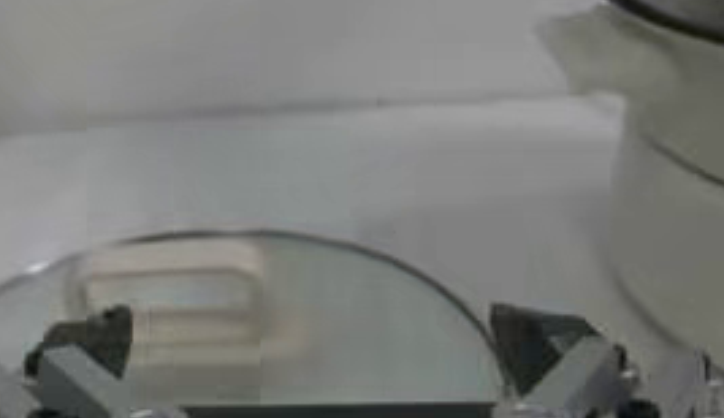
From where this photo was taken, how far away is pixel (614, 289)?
46.3 cm.
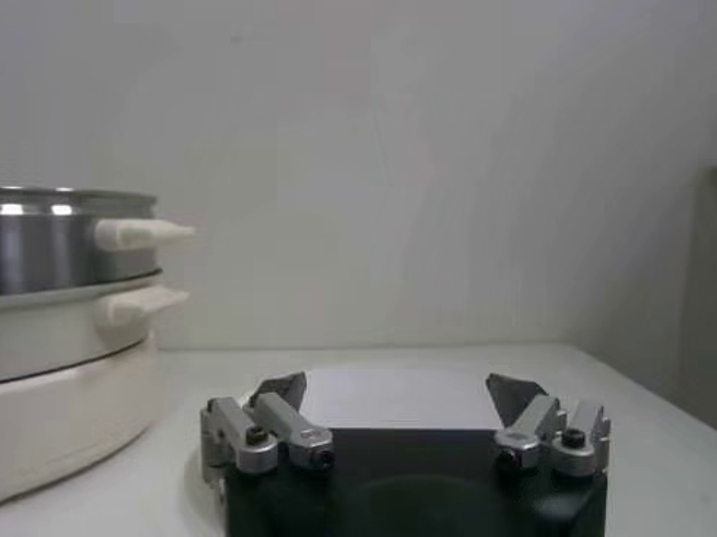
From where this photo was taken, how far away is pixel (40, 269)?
34.2 cm.
